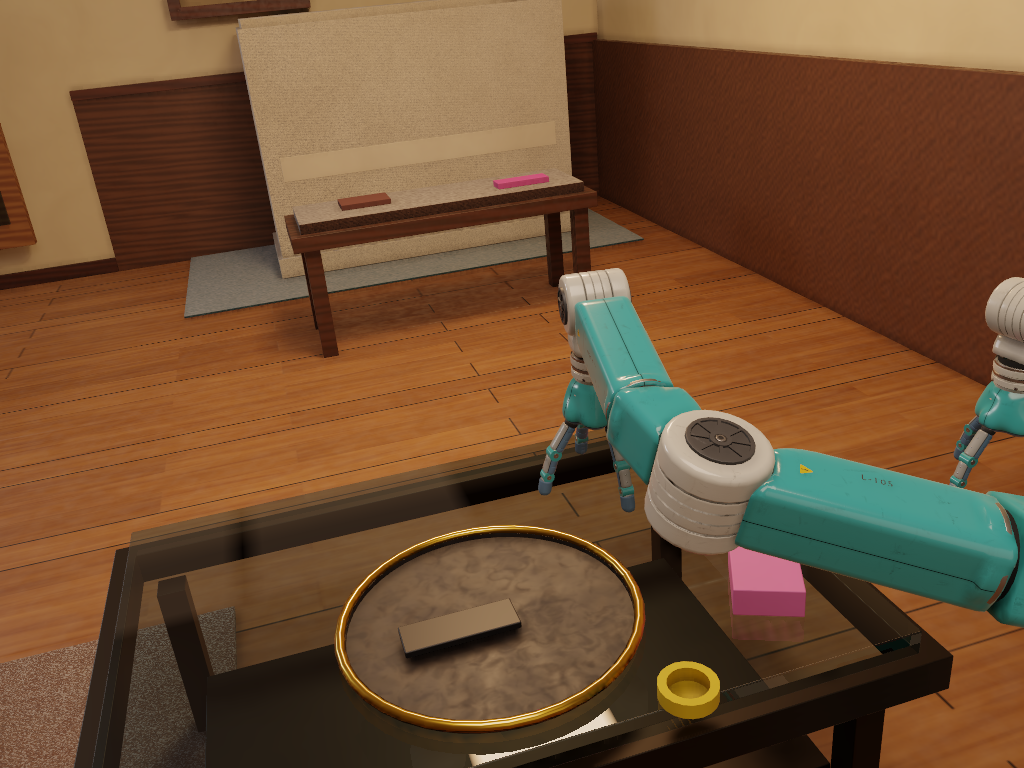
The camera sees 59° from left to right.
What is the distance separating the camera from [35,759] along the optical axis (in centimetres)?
174.2

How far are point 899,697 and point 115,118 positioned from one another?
485.4 centimetres

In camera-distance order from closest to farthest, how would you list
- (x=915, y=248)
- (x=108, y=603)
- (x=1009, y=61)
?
(x=108, y=603)
(x=1009, y=61)
(x=915, y=248)

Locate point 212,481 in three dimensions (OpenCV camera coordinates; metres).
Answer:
(-0.917, 0.299, 2.745)

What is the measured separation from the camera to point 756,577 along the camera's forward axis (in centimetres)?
130.1

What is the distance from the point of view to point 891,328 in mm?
3265

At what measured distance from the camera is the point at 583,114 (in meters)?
5.574

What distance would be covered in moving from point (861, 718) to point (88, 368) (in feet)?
11.069

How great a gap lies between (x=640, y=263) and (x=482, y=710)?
3.459 meters

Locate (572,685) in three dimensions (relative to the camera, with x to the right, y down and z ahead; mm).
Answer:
(80, 399, 1186)

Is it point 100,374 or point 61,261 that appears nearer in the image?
point 100,374

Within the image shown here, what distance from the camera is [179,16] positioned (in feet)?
15.263

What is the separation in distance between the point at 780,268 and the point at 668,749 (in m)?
3.078

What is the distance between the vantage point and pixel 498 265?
457.8cm

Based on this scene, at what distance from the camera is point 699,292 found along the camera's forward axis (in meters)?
3.935

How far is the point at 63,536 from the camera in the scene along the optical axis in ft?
8.290

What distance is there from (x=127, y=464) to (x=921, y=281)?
8.921 ft

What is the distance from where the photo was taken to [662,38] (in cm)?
464.5

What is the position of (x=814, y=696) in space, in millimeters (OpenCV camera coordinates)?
(404, 417, 1196)

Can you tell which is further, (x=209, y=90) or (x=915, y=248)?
(x=209, y=90)

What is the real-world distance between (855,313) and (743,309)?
0.443 metres

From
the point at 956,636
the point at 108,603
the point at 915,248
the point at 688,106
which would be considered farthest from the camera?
the point at 688,106

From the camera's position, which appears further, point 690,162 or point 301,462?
point 690,162
